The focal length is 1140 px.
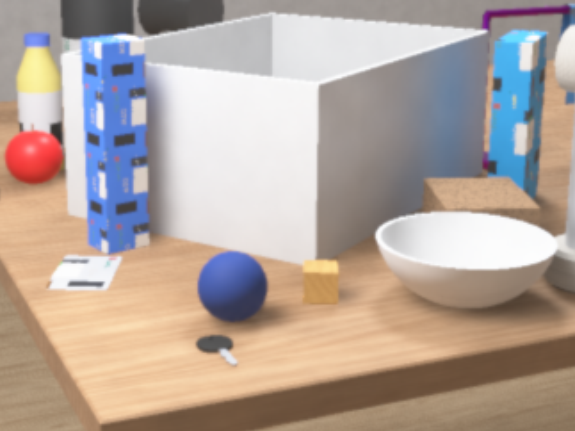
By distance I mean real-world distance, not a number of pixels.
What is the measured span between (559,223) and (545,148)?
0.328 meters

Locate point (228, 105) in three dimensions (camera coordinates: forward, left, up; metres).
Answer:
(1.048, 0.055, 0.102)

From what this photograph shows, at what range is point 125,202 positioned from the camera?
42.02 inches

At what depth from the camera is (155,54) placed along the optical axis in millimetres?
1265

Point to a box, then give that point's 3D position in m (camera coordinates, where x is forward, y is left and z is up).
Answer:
(114, 143), at (1.044, 0.160, 0.067)

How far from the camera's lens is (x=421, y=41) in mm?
1362

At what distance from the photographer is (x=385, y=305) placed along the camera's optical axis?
95.6cm

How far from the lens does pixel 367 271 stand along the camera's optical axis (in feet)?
3.393

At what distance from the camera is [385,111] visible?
111.6 centimetres

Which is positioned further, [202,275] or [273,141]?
[273,141]

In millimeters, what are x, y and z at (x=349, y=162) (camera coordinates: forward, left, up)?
(1068, -58, 50)

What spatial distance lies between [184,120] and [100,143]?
8.6cm

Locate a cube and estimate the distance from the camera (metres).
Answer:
(319, 282), 0.950 metres

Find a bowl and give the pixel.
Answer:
(465, 248)

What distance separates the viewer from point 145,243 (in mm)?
1093

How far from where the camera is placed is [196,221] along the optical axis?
3.617ft

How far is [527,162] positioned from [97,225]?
18.01 inches

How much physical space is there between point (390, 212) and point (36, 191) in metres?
0.404
